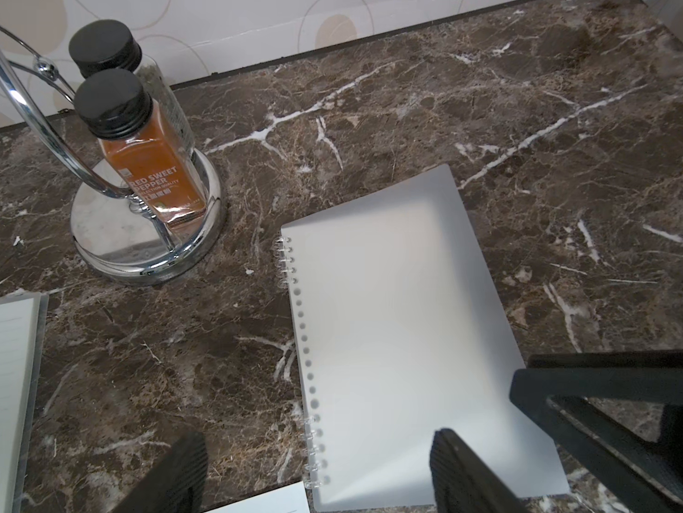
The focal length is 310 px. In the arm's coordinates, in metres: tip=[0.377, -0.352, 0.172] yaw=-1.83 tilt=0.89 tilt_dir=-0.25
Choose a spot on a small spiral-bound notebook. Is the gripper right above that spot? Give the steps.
Small spiral-bound notebook: pixel (405, 342)
Going straight down, the gripper lands at: (320, 430)
Offset right in the picture ~ 0.070 m
Offset up in the picture ~ 0.062 m
Picture right, in the arm's axes = (cos(yaw), sin(yaw)) = (cos(-1.83), sin(-1.83)) = (-0.256, -0.967)
Picture up, in the arm's axes = (-sin(yaw), cos(yaw)) = (0.967, -0.256)
Move = offset right * picture right + offset up * picture up = 0.070 * (-0.256, -0.967) + 0.062 * (0.967, -0.256) = (0.042, -0.084) m
New position = tip + move = (0.377, -0.352) + (0.042, -0.084) = (0.419, -0.436) m
Length of the move = sqrt(0.042**2 + (-0.084)**2) = 0.094 m
Lined up (within 0.02 m)? 0.094 >= 0.02, so no
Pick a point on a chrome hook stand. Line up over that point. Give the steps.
Chrome hook stand: pixel (145, 236)
Going straight down, the gripper lands at: (320, 430)
Offset right in the picture ~ -0.155 m
Offset up in the picture ~ 0.148 m
Picture right, in the arm's axes = (cos(yaw), sin(yaw)) = (cos(-1.83), sin(-1.83)) = (-0.256, -0.967)
Picture up, in the arm's axes = (-sin(yaw), cos(yaw)) = (0.967, -0.256)
Move = offset right * picture right + offset up * picture up = -0.155 * (-0.256, -0.967) + 0.148 * (0.967, -0.256) = (0.183, 0.112) m
New position = tip + move = (0.377, -0.352) + (0.183, 0.112) = (0.560, -0.240) m
Length of the move = sqrt(0.183**2 + 0.112**2) = 0.215 m
Lined up before moving (within 0.02 m)? 0.215 >= 0.02, so no
